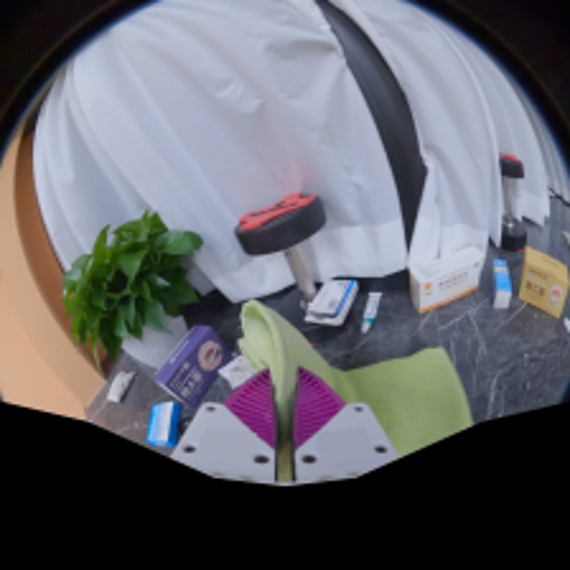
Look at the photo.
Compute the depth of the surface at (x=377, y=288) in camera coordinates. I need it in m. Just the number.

0.477

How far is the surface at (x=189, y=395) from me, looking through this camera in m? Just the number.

0.391

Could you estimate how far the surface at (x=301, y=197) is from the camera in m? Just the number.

0.373

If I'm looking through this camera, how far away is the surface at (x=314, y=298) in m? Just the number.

0.461

